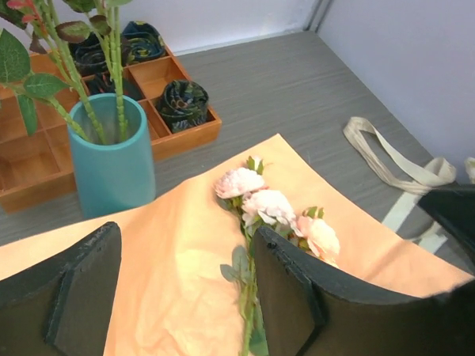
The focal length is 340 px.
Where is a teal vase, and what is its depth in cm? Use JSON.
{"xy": [113, 164], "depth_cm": 30.6}
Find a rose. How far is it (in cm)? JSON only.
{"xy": [241, 181], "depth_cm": 49.5}
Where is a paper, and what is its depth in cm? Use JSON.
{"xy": [176, 322], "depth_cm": 42.5}
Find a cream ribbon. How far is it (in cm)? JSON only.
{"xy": [432, 176], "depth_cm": 59.0}
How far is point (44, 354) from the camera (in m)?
0.07
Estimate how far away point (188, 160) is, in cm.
56.0
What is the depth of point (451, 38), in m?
0.58
